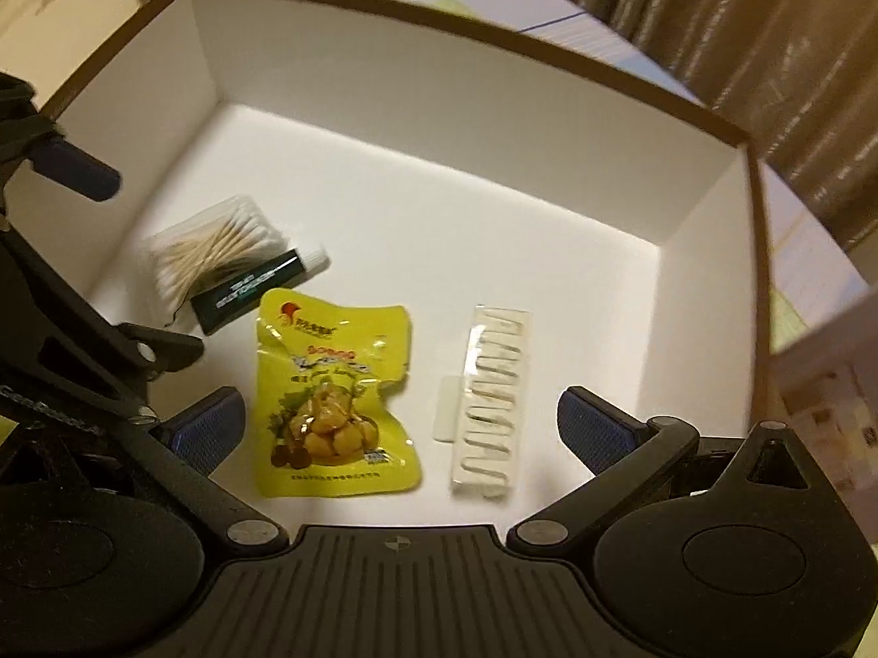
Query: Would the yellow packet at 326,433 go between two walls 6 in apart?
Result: Yes.
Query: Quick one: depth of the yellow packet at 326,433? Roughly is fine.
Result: 22 cm from the camera.
